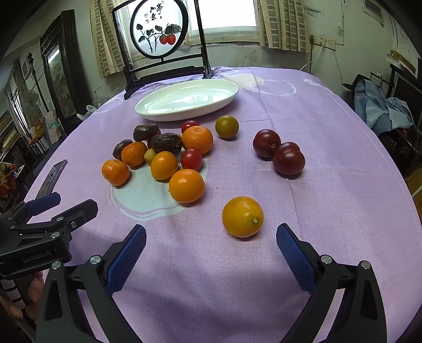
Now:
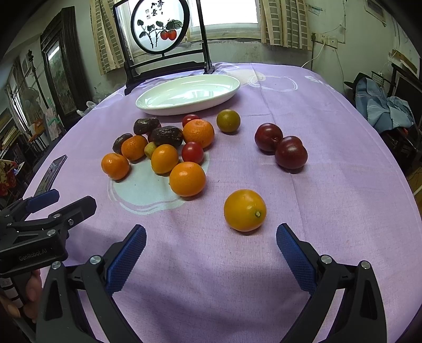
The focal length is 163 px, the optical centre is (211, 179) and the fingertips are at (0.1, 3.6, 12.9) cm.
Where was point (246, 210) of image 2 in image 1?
[243, 216]
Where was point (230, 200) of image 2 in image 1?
[228, 207]
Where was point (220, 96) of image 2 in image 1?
[219, 101]
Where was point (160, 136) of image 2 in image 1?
[159, 143]
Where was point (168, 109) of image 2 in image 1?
[167, 115]
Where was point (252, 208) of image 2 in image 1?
[249, 214]
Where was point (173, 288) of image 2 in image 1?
[173, 293]
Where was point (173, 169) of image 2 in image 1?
[172, 176]
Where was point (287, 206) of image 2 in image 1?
[284, 212]
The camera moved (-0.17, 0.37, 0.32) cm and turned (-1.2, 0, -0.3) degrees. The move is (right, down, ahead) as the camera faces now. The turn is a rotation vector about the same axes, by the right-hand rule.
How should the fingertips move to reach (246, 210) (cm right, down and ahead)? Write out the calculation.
Same point in image 1: (243, 216)
Lens distortion: small
Corrected for the turn = (243, 216) rotated by (1.2, 0, 0.3) degrees = (243, 213)
Shift in x = 243 − 246 = -3 px, too small to triangulate
Estimated depth ≈ 12.5 cm
Right of the camera = (x − centre x) × depth ÷ focal length = (246 − 211) × 12.5 ÷ 163 = 2.7 cm
Down from the camera = (y − centre y) × depth ÷ focal length = (210 − 179) × 12.5 ÷ 163 = 2.4 cm
Offset = (right, down, depth) − fingertips = (2.7, 2.4, 12.5) − (0.1, 3.6, 12.9) = (2.6, -1.2, -0.4) cm
Would closing now pinch that exact spot? maybe
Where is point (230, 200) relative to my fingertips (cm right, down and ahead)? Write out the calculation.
Same point in image 1: (228, 207)
Lens distortion: small
Corrected for the turn = (228, 207) rotated by (1.2, 0, 0.3) degrees = (228, 204)
Shift in y = 204 − 200 = 4 px, too small to triangulate
Estimated depth ≈ 13.9 cm
Right of the camera = (x − centre x) × depth ÷ focal length = (230 − 211) × 13.9 ÷ 163 = 1.6 cm
Down from the camera = (y − centre y) × depth ÷ focal length = (200 − 179) × 13.9 ÷ 163 = 1.8 cm
Offset = (right, down, depth) − fingertips = (1.6, 1.8, 13.9) − (0.1, 3.6, 12.9) = (1.5, -1.8, 1.0) cm
Would closing now pinch that exact spot? maybe
